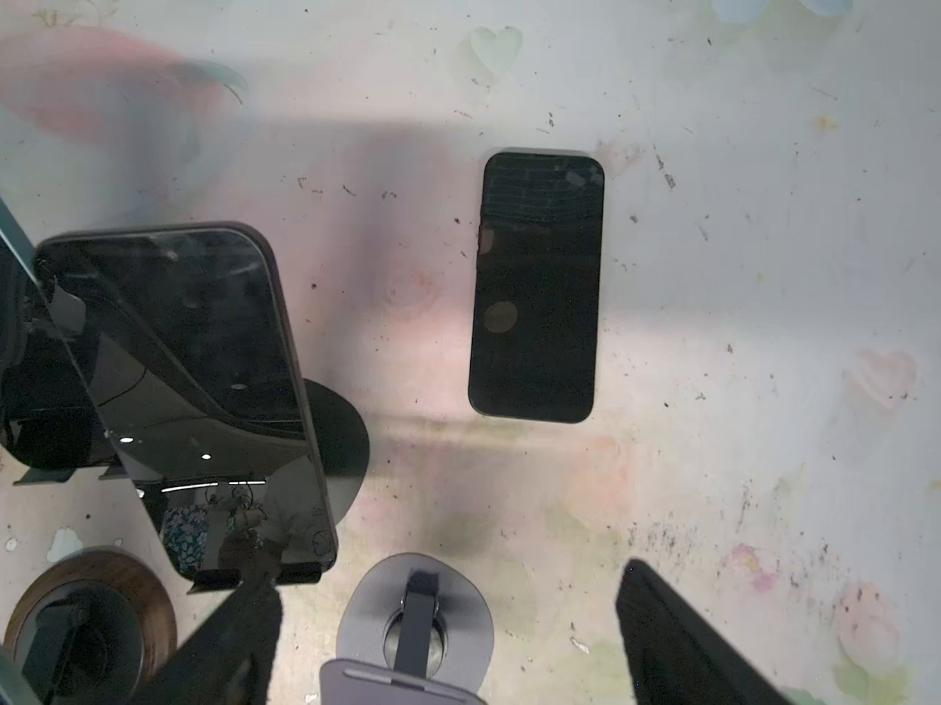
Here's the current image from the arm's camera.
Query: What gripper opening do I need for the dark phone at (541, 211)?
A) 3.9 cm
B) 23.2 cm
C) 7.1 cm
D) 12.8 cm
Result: C
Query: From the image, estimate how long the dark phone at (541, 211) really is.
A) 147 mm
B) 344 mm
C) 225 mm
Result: A
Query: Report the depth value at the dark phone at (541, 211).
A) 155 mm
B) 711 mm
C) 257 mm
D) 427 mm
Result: C
